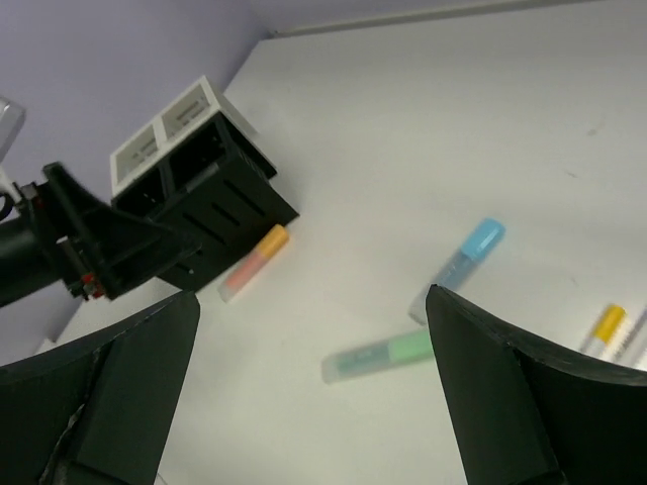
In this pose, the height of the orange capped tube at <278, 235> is 1.7 cm.
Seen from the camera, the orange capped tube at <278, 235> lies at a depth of 49.8 cm.
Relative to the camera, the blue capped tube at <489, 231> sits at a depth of 36.6 cm.
